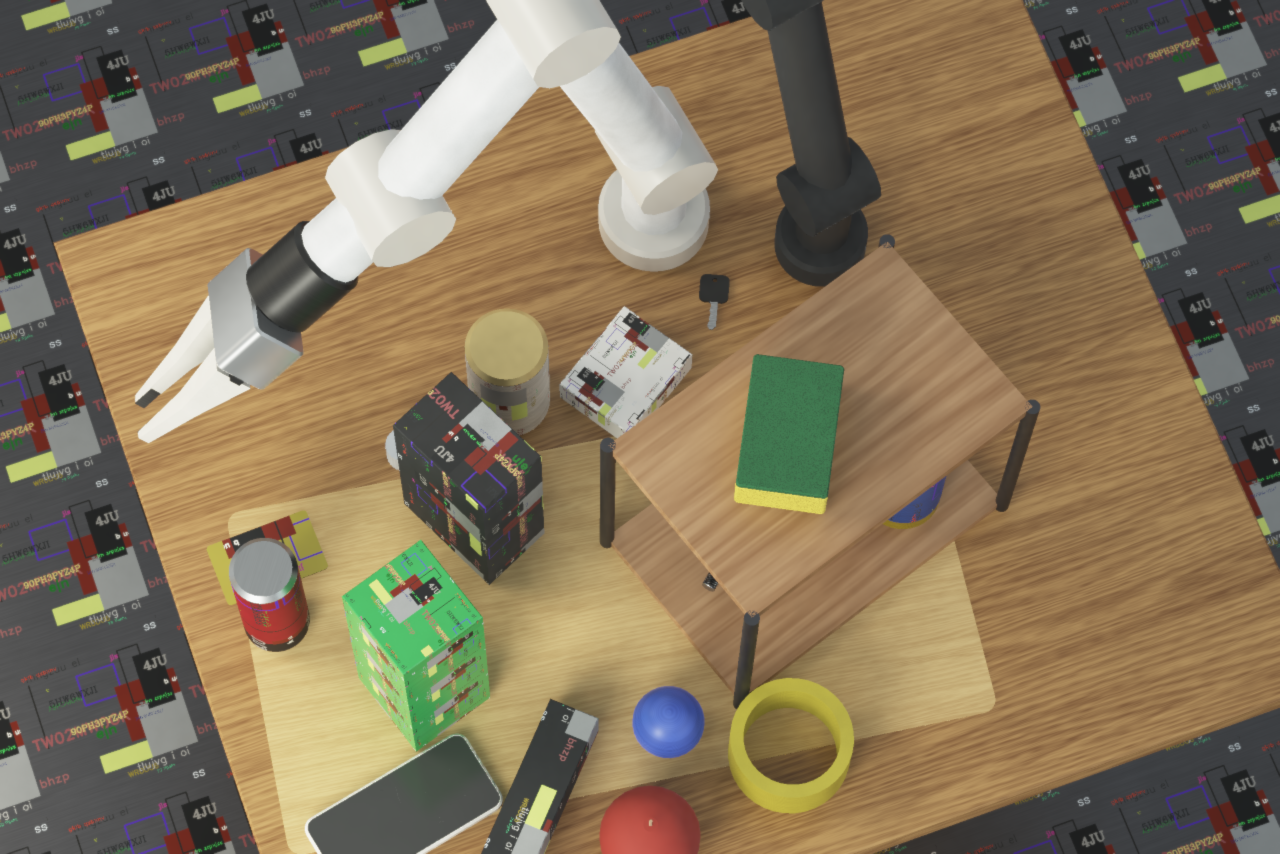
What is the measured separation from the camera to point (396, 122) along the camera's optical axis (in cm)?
385.9

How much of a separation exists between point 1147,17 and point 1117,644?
1.203 metres

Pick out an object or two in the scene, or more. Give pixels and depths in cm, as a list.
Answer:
- box (470,477): 274.7 cm

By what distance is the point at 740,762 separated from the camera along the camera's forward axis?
110.52 inches

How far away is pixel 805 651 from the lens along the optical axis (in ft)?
9.457

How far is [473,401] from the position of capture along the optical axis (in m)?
2.769

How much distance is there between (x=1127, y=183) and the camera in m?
3.844

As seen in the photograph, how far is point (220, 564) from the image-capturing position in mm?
2909

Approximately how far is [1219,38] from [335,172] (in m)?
1.505

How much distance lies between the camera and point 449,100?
2.614 metres

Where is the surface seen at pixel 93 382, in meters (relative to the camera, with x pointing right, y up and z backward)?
(-0.567, 0.046, -3.749)

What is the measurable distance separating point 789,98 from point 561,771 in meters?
0.552

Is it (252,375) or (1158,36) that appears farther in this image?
(1158,36)

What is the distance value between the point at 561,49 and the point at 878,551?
0.576 metres

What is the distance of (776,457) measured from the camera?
8.755 ft

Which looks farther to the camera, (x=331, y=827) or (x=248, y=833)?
(x=248, y=833)

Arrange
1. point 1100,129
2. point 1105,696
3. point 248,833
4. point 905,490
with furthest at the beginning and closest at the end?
1. point 1100,129
2. point 248,833
3. point 1105,696
4. point 905,490

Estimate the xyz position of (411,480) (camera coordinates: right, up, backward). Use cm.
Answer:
(-18.0, -4.2, -284.9)
